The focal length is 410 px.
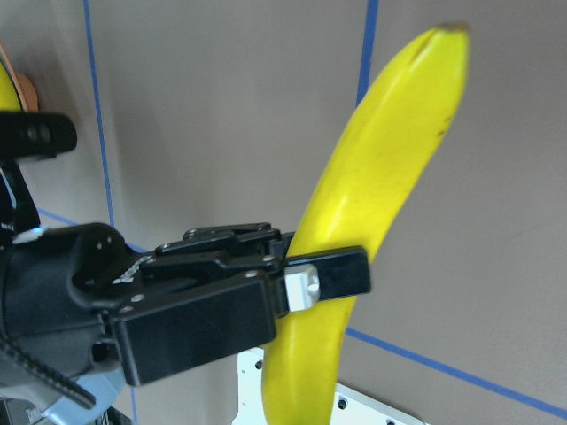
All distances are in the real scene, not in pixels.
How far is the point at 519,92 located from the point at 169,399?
0.70 meters

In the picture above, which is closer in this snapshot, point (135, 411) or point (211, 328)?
point (211, 328)

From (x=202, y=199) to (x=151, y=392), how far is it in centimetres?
43.1

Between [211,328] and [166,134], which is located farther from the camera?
[166,134]

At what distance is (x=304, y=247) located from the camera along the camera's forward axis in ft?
0.61

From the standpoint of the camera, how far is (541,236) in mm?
340

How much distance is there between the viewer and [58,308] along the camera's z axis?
0.18 m

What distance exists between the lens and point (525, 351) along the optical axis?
14.74 inches

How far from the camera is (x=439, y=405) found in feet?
1.44

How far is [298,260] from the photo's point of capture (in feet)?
0.58

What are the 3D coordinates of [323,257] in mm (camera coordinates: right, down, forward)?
(17, 20, 176)

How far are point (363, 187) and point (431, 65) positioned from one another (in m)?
0.05

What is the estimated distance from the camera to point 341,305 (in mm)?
195

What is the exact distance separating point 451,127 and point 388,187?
208 mm

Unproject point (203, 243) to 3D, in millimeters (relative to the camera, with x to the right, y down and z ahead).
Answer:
(-40, 16, 203)

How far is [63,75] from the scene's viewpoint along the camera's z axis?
23.95 inches

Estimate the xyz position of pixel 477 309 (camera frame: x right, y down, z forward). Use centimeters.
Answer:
(18.3, 9.3, 38.7)

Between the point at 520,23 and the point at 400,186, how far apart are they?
22.0cm

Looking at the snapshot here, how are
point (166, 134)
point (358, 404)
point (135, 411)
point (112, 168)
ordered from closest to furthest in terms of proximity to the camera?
point (358, 404), point (166, 134), point (112, 168), point (135, 411)

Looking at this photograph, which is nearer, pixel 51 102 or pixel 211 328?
pixel 211 328

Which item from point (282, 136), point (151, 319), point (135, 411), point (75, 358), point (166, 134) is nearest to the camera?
point (151, 319)

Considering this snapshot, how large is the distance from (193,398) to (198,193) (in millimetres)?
370

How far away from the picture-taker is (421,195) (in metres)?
0.38
